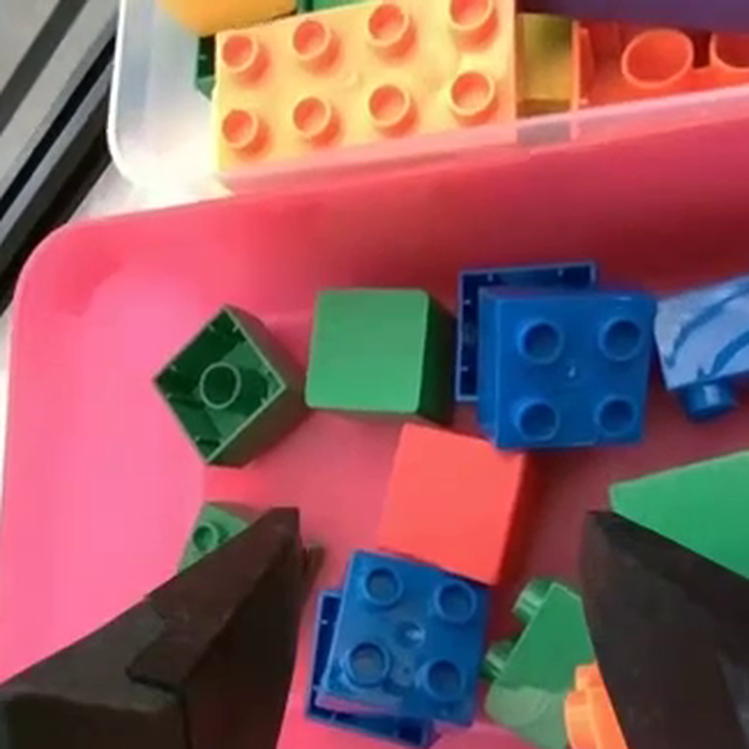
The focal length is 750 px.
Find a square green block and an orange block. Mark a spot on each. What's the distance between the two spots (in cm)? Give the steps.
Square green block: at (383, 326), depth ≈ 17.8 cm
Orange block: at (450, 510), depth ≈ 16.6 cm
Difference in the image plane ≈ 4.5 cm
Depth difference = 17.8 - 16.6 = 1.2 cm
Straight-line distance = sqrt(difference in the image plane^2 + depth difference^2) = sqrt(4.5^2 + 1.2^2) = 4.7 cm
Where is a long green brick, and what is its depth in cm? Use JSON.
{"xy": [706, 503], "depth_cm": 14.6}
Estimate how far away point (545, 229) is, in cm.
15.6
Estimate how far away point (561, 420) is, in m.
0.15
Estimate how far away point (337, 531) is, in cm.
20.7
